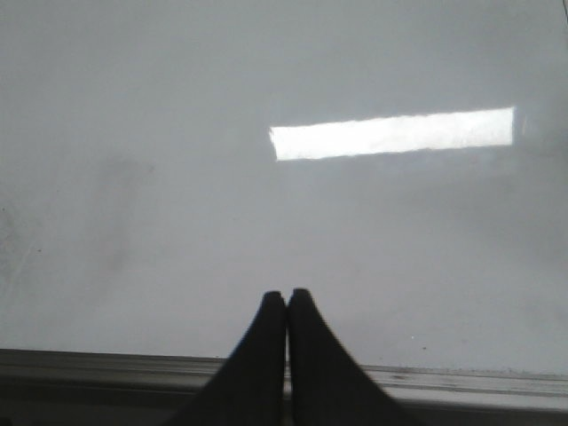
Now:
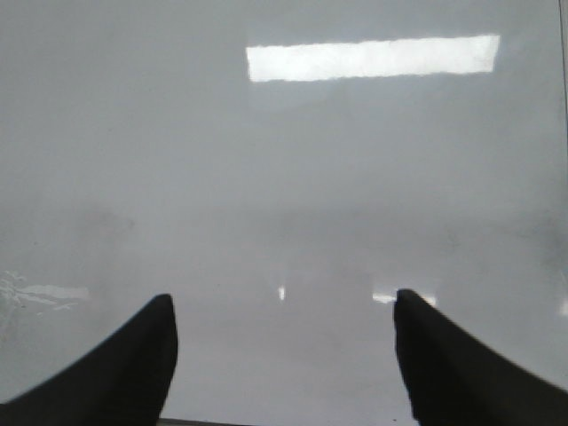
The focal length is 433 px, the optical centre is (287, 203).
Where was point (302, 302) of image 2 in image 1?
[319, 229]
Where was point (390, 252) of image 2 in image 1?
[407, 176]
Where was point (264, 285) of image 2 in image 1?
[280, 215]
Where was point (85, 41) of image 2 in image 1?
[119, 19]
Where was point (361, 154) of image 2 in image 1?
[373, 91]
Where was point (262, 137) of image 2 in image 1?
[277, 83]
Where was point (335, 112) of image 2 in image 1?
[345, 57]
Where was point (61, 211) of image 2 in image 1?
[85, 160]
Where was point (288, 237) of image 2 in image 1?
[304, 169]
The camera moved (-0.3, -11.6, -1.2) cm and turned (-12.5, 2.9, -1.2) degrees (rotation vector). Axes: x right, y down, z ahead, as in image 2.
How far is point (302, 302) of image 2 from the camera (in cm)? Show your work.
In image 1: (319, 229)
Lens distortion: small
Corrected for the turn = (319, 229) rotated by (12.5, -2.9, 1.2) degrees = (298, 134)
Disparity in y = 134 − 302 = -168 px
Pixels from centre = 134 − 203 = -69 px
Depth = (focal length × move down − pixels from centre × move ahead) / disparity = (433 × (-11.6) − (-69) × (-1.2)) / (-168) = (-5022.8 − 82.8) / (-168) = -5105.6 / (-168) = 30.4 cm
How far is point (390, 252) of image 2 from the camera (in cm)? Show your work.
In image 1: (407, 176)
Lens distortion: small
Corrected for the turn = (407, 176) rotated by (12.5, -2.9, 1.2) degrees = (389, 82)
Disparity in y = 82 − 252 = -170 px
Pixels from centre = 82 − 203 = -121 px
Depth = (focal length × move down − pixels from centre × move ahead) / disparity = (433 × (-11.6) − (-121) × (-1.2)) / (-170) = (-5022.8 − 145.2) / (-170) = -5168 / (-170) = 30.4 cm
